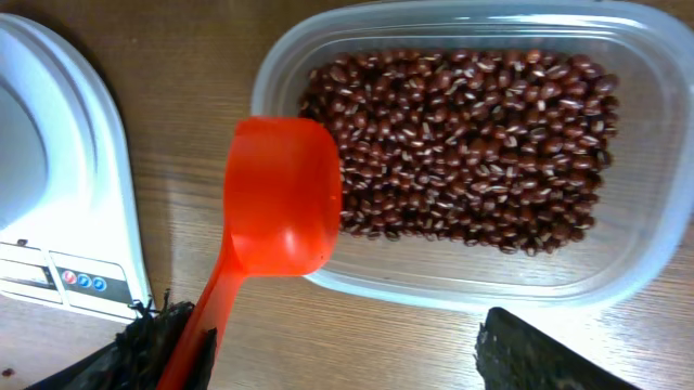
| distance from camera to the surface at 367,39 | 0.134 m |
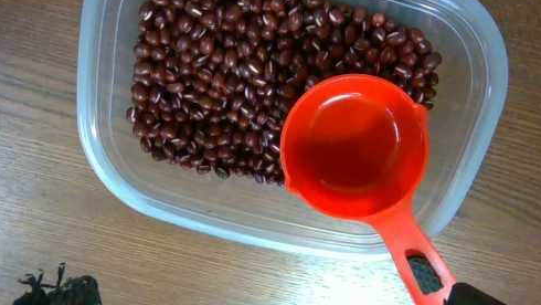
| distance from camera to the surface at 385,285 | 0.243 m |
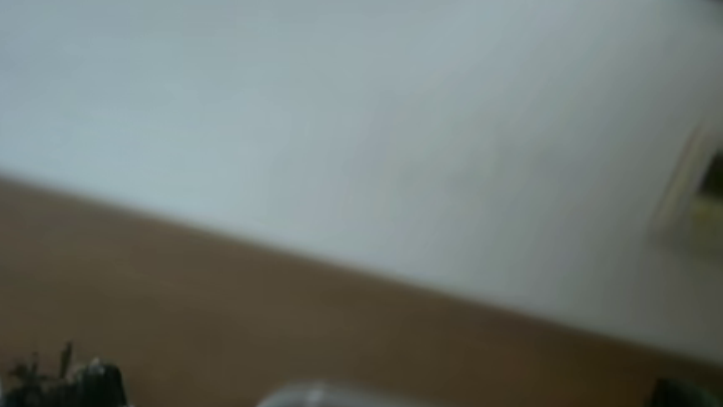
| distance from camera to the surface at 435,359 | 0.506 m |
